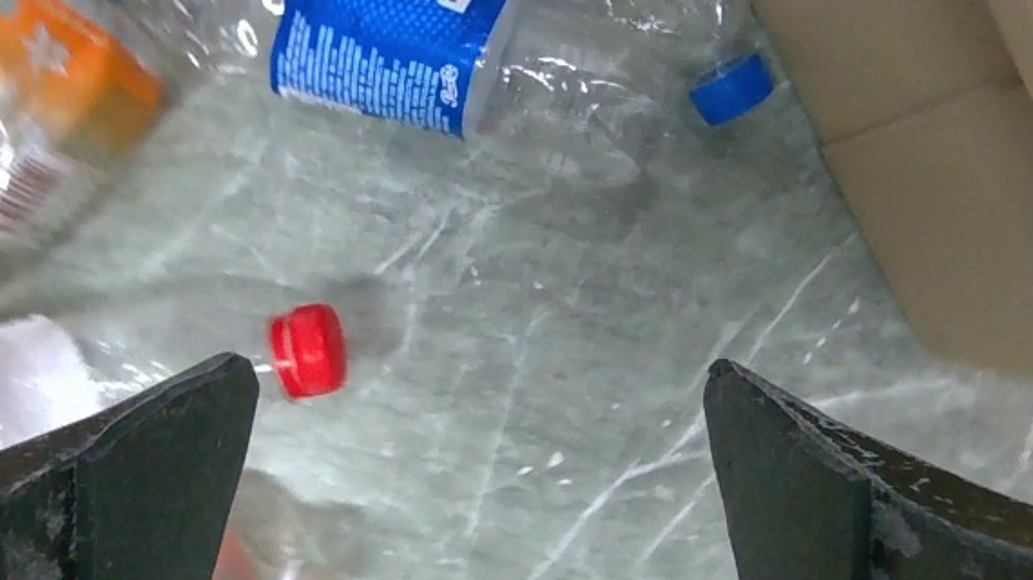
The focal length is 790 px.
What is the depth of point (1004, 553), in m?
0.060
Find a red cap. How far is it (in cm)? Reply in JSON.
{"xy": [305, 330], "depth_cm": 26.7}
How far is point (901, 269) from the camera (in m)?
0.312
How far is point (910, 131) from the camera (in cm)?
25.4
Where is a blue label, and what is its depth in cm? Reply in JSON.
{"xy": [390, 17], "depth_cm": 26.7}
